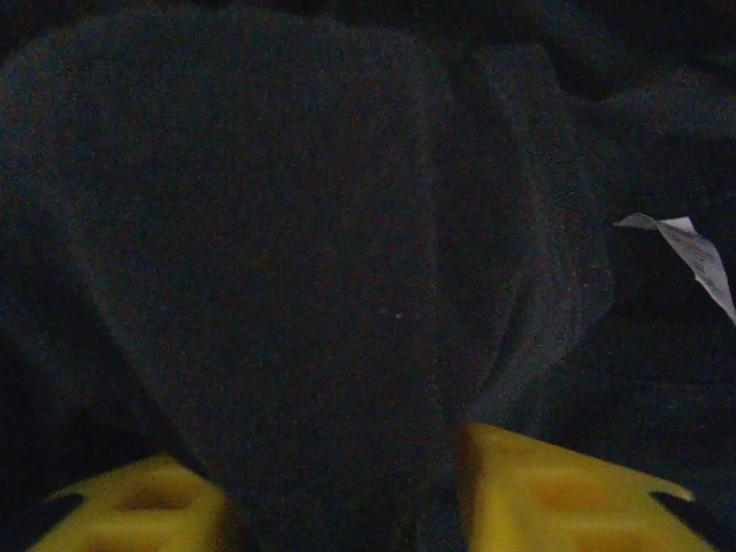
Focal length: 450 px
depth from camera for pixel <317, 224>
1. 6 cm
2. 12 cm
1
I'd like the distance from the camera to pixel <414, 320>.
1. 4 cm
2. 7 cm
2
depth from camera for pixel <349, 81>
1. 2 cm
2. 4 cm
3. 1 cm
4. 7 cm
4
